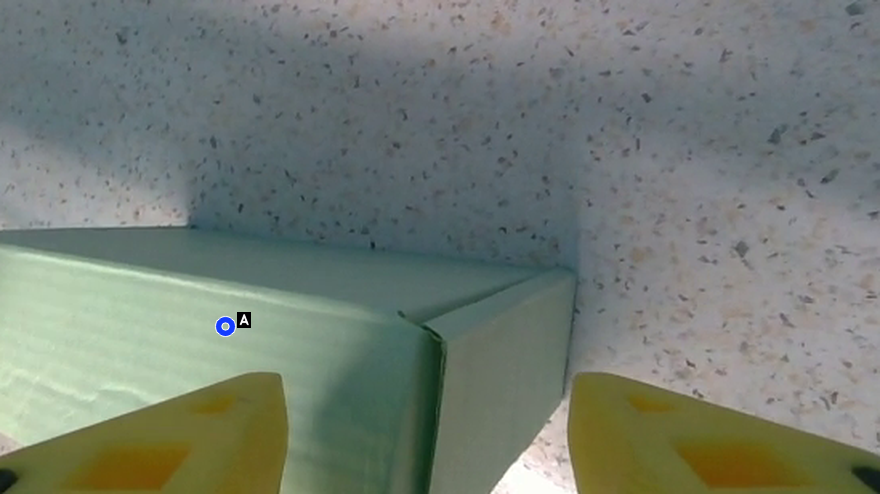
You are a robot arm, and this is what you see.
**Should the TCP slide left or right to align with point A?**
left

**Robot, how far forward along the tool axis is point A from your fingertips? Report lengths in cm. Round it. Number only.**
2

